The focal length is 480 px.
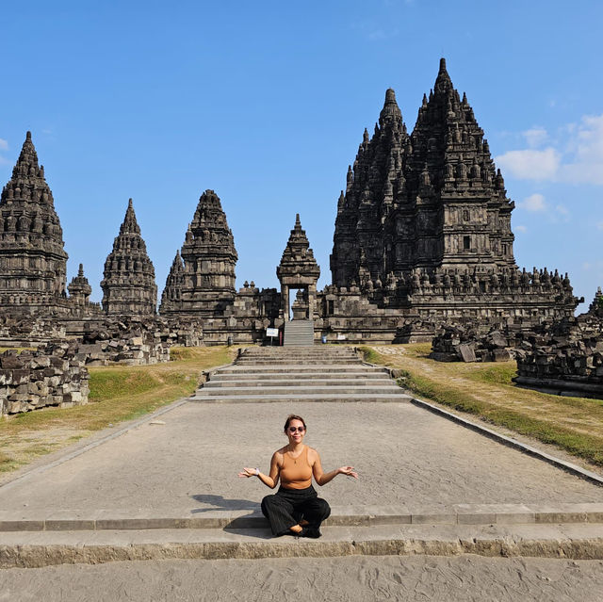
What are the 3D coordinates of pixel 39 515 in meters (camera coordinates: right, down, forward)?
(-2.67, 2.19, 4.88)

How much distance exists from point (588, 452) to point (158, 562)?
21.3 feet

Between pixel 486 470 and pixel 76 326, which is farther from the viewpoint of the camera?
pixel 76 326

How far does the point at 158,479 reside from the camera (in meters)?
6.32

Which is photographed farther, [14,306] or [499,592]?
[14,306]

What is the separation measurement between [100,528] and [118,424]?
626 centimetres

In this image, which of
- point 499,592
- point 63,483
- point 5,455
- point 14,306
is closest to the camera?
point 499,592

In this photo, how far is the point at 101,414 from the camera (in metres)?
11.7

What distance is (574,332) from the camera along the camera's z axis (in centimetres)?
2350

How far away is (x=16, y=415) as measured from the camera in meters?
11.3

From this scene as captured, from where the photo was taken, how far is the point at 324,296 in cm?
3506

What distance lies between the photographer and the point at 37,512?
16.4ft

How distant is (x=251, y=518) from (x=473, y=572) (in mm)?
2103

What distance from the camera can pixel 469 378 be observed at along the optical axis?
1692 cm

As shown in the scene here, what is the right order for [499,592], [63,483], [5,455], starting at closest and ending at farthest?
[499,592]
[63,483]
[5,455]

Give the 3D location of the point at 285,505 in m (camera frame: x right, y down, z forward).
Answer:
(-0.16, 1.97, 4.62)

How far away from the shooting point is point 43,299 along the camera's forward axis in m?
56.0

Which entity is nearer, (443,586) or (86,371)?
(443,586)

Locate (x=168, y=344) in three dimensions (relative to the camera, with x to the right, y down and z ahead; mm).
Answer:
(-7079, 2301, 25422)

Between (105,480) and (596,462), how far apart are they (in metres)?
6.91

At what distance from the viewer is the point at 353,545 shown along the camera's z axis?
443cm

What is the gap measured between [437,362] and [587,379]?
25.4 feet

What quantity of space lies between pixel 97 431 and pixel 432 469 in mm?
6814
